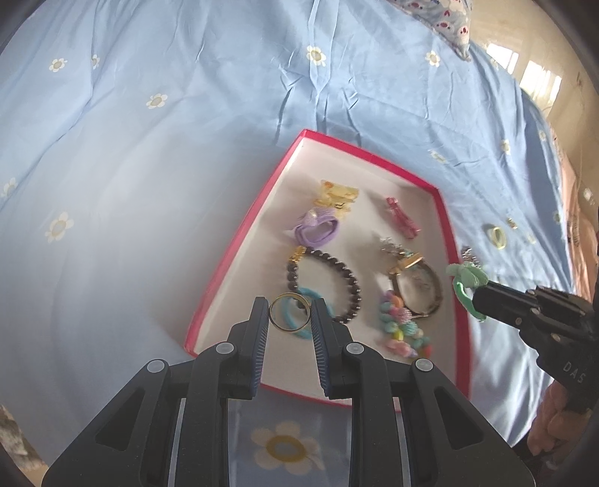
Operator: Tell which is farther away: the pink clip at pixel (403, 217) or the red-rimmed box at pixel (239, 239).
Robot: Farther: the pink clip
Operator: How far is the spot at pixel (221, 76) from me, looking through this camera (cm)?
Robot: Depth: 34.7 centimetres.
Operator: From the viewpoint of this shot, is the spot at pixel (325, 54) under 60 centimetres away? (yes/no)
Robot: yes
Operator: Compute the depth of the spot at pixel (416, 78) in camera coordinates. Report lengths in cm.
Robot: It's about 37.8 centimetres away.
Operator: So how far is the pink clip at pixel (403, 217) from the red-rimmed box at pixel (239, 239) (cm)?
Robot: The distance is about 18.5 centimetres.
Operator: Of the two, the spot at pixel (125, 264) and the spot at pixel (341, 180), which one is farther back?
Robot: My answer is the spot at pixel (341, 180).
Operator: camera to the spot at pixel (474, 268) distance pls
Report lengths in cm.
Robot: About 12.6 centimetres.
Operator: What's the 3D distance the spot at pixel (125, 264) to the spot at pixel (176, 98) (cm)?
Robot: That's roughly 36.1 centimetres.
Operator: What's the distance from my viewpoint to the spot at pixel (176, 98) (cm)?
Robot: I'd estimate 34.5 centimetres.
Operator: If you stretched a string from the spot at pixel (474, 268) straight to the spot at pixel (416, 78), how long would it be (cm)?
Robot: I'd say 51.4 centimetres.
